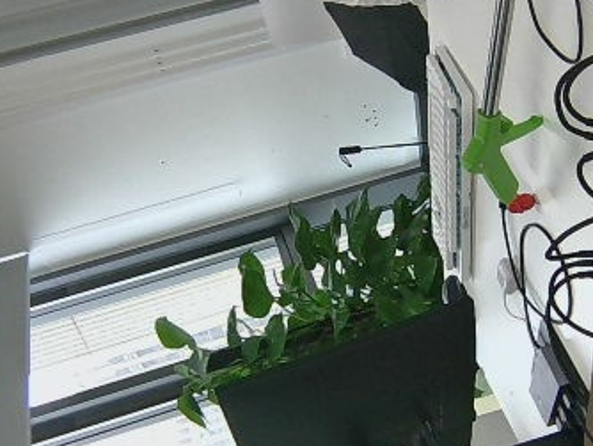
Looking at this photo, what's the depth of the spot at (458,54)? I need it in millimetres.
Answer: 1176 millimetres or so.
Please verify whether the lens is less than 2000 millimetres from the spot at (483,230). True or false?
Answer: true
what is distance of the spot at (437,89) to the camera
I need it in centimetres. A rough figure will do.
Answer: 123 centimetres, roughly.
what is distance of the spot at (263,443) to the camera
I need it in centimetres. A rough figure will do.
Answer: 101 centimetres or so.
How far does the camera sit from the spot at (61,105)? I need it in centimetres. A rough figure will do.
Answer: 360 centimetres or so.
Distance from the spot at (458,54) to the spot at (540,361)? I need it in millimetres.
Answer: Estimated: 452 millimetres.
